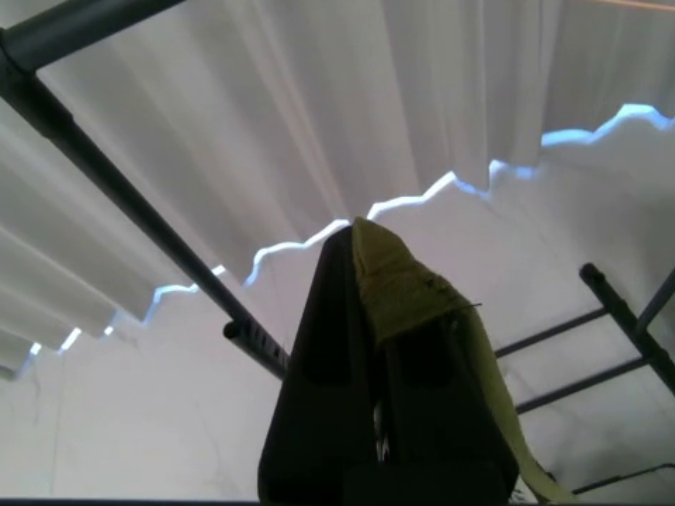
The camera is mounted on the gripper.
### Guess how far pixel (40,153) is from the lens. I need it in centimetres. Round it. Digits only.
96

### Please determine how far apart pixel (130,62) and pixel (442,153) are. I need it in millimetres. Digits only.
891

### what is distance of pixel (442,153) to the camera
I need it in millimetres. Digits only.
1393

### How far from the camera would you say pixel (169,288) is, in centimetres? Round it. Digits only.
155

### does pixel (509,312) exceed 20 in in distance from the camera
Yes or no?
yes

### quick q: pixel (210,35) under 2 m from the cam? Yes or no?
yes

